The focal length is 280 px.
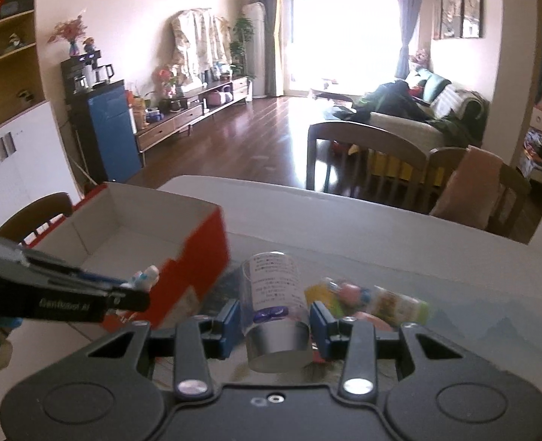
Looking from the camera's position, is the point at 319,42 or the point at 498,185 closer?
the point at 498,185

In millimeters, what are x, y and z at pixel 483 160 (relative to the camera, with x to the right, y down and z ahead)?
(759, -233, 786)

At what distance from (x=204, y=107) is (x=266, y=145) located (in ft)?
3.720

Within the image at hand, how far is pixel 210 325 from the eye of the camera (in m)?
0.101

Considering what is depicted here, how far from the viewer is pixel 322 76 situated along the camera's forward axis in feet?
14.118

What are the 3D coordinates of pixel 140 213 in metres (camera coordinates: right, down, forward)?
(-0.250, -0.016, 0.499)

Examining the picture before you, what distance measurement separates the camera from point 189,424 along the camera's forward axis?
0.043 metres

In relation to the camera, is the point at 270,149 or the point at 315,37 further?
the point at 315,37

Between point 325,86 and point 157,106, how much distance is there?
2.057m

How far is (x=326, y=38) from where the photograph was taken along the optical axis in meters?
3.912

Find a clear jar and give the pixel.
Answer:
(275, 304)

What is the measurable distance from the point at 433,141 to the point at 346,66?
10.569 ft

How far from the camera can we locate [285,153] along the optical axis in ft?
8.832

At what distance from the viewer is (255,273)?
0.145m

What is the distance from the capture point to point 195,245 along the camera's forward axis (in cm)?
35.3

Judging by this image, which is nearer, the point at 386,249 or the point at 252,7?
the point at 386,249

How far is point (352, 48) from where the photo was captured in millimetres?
3848

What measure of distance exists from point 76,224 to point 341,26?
481.1 centimetres
